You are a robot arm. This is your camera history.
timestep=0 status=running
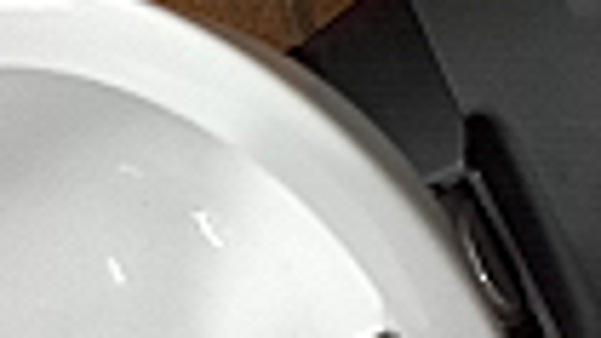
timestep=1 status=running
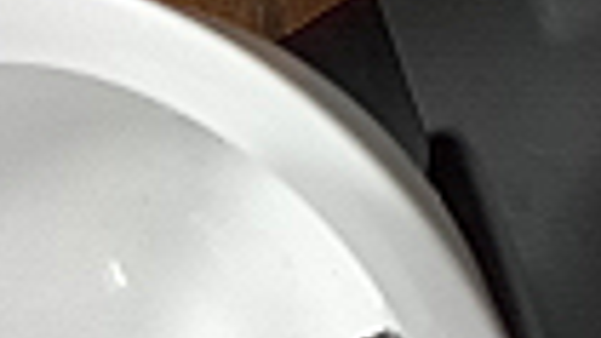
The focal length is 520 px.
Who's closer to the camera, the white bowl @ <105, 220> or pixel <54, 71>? Pixel <54, 71>
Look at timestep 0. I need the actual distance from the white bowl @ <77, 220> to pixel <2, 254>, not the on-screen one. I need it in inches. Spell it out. One inch
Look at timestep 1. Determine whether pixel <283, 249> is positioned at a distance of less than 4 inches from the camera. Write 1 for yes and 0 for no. 0
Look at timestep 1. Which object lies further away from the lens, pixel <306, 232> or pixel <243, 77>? Pixel <306, 232>
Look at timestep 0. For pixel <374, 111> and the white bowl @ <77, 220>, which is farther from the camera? Pixel <374, 111>
